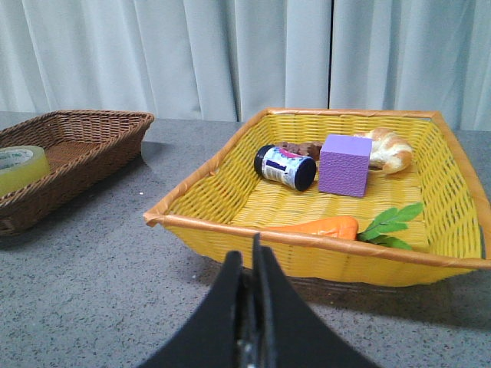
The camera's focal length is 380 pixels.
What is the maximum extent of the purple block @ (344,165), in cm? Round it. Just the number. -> 8
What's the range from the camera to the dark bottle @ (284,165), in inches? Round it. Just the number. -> 20
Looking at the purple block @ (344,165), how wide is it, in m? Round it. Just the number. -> 0.06
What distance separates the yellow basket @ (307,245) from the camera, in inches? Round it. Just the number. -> 12
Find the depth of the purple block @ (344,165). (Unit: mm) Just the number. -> 475
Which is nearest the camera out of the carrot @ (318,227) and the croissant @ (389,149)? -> carrot
